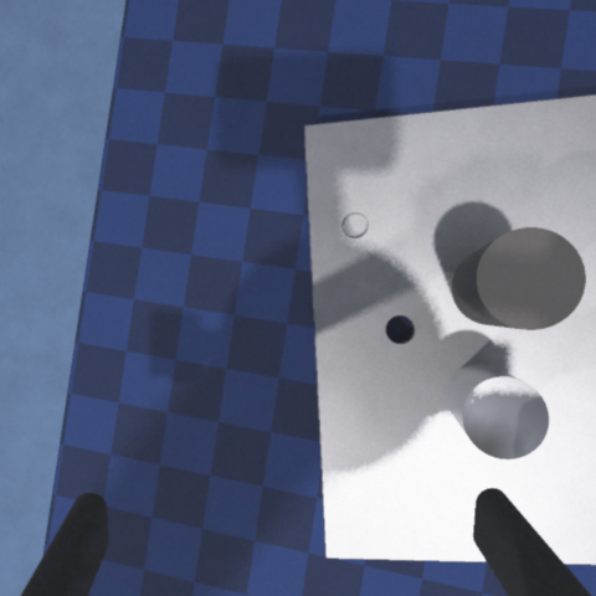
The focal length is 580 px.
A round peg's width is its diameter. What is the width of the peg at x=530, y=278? 2.7 centimetres
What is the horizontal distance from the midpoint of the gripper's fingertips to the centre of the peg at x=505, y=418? 5.8 centimetres
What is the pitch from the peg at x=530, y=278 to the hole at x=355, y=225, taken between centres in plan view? 5.3 centimetres
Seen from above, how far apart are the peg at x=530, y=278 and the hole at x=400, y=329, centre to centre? 3.5 centimetres
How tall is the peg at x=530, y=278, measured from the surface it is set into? 5.7 centimetres
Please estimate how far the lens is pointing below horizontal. 82 degrees
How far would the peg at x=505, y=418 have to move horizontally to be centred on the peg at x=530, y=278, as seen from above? 3.9 centimetres
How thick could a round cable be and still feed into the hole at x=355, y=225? 1.0 centimetres
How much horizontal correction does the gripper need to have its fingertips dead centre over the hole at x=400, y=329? 5.1 centimetres
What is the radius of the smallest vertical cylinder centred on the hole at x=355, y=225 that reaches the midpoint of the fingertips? 8.2 centimetres
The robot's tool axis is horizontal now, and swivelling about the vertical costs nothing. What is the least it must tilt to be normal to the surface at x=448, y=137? 90 degrees
